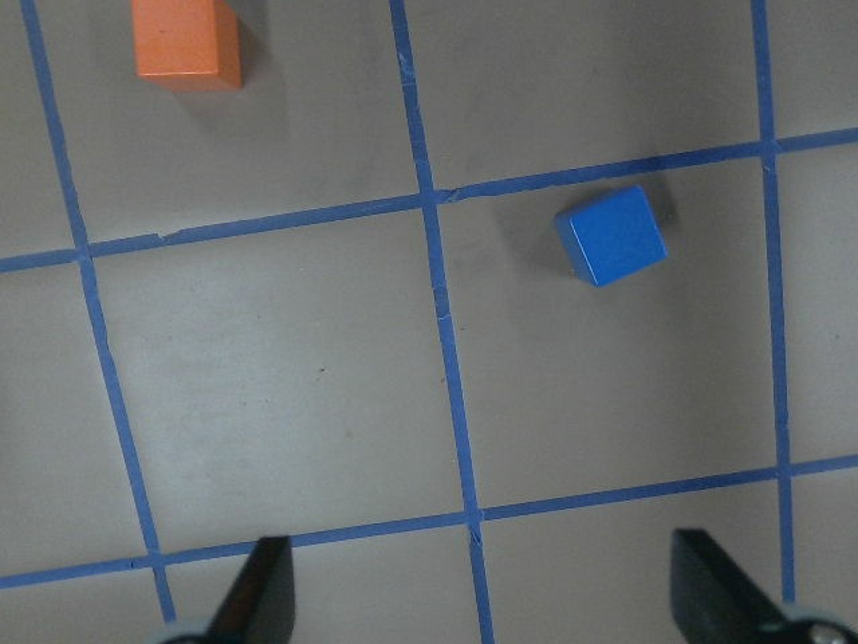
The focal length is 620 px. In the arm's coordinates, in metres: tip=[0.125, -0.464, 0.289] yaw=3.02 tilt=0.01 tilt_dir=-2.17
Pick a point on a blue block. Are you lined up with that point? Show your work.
Blue block: at (611, 240)
Going straight down, the gripper lands at: (448, 358)
Offset right in the image ~ 0.103 m
Offset up in the image ~ 0.081 m
Image right, in the arm's axes = (cos(yaw), sin(yaw)) = (cos(3.02), sin(3.02)) = (-0.993, 0.121)
Image up, in the arm's axes = (-sin(yaw), cos(yaw)) = (-0.121, -0.993)
Move = offset right * image right + offset up * image up = 0.103 * (-0.993, 0.121) + 0.081 * (-0.121, -0.993) = (-0.112, -0.068) m
Goal = tip + move = (0.125, -0.464) + (-0.112, -0.068) = (0.013, -0.532) m
Length of the move = sqrt((-0.112)**2 + (-0.068)**2) = 0.131 m
Lined up (within 0.02 m)? 0.131 >= 0.02, so no
